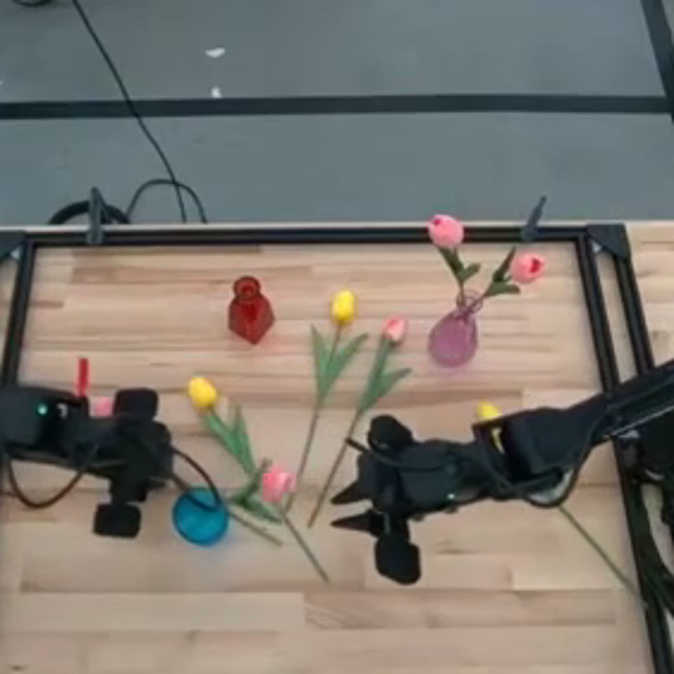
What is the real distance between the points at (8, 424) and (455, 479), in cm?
45.8
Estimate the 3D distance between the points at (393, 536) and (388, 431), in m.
0.13
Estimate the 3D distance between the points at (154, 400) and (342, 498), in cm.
27.3
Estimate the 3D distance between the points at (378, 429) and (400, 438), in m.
0.03
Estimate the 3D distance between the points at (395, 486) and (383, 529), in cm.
7.0
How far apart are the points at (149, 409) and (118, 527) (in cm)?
14.9
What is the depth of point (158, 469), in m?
0.91
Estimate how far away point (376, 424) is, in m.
0.89
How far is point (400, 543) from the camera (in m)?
0.80
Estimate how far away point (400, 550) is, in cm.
79.9
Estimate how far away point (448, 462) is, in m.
0.72
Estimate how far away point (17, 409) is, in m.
0.80
